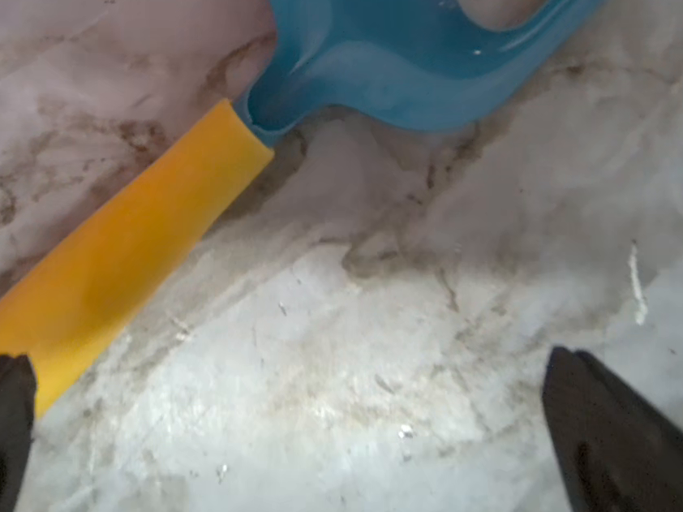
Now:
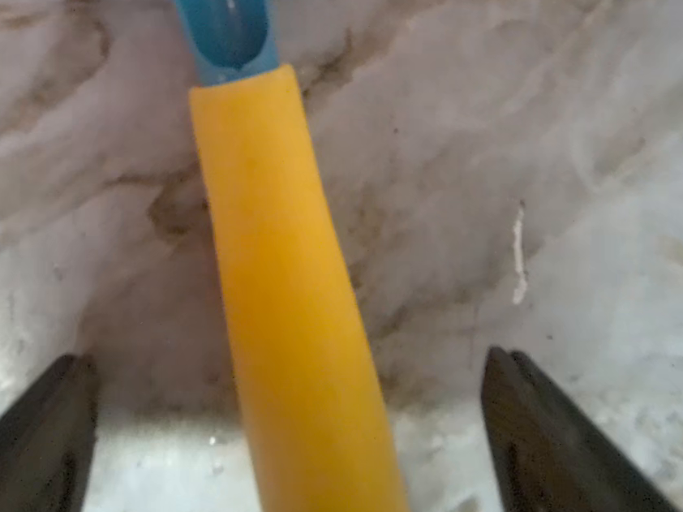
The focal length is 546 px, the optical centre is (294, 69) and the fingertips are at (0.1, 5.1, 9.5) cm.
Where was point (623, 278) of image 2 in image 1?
out of view
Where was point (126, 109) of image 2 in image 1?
[321, 192]
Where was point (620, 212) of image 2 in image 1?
out of view
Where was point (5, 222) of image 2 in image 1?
[246, 275]
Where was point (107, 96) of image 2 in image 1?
[307, 183]
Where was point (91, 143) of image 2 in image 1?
[299, 216]
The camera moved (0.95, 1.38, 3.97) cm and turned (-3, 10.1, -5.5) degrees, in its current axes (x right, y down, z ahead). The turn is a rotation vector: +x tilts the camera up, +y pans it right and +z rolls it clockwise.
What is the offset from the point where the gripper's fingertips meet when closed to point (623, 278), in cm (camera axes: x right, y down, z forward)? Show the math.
Same point in image 1: out of view, so can't triangulate
Depth by eye ≈ 11.2 cm
Right of the camera ≈ 6.8 cm
Down from the camera ≈ 4.0 cm
From the fingertips = (right, down, depth) - fingertips = (6.8, 4.0, 11.2) - (0.1, 5.1, 9.5) = (6.7, -1.1, 1.7) cm
Would closing now pinch that exact spot? no
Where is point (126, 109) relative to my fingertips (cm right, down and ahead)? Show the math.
Same point in image 1: (321, 192)
Lens distortion: small
Corrected for the turn = (321, 192) rotated by (3, -10.1, 5.5) degrees = (214, 161)
Disparity in x = 214 - 126 = 88 px
Pixels from centre = 214 - 294 = -80 px
Depth = (focal length * move right - pixels from centre * move ahead) / disparity = (546 * 0.95 - (-80) * 3.97) / 88 = (518.7 - (-317.6)) / 88 = 836.3 / 88 = 9.5 cm
Right of the camera = (x - centre x) * depth / focal length = (126 - 294) * 9.5 / 546 = -2.9 cm
Down from the camera = (y - centre y) * depth / focal length = (109 - 69) * 9.5 / 546 = 0.7 cm
From the fingertips = (right, down, depth) - fingertips = (-2.9, 0.7, 9.5) - (0.1, 5.1, 9.5) = (-3.0, -4.4, 0.0) cm
Would closing now pinch that exact spot? no
